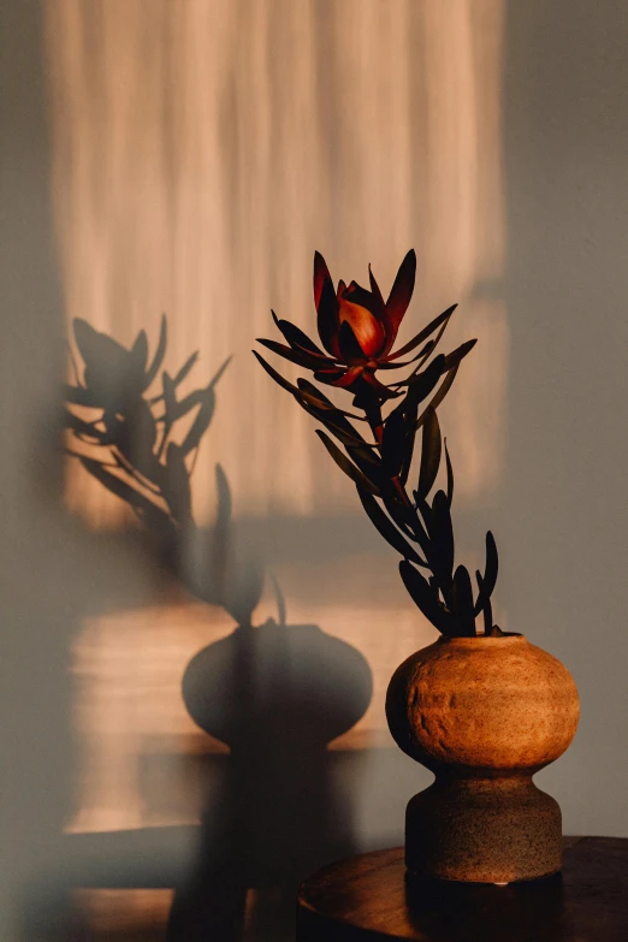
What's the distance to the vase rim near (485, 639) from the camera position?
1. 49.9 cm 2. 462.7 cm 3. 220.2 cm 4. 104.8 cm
4
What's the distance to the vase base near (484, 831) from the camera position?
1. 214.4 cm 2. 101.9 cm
2
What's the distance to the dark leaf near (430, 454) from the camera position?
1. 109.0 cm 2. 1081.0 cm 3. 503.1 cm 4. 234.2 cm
1
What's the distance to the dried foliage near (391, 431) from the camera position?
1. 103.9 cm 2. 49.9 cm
1
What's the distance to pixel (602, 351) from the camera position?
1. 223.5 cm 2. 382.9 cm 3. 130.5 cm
3
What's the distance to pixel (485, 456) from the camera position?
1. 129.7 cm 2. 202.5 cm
1
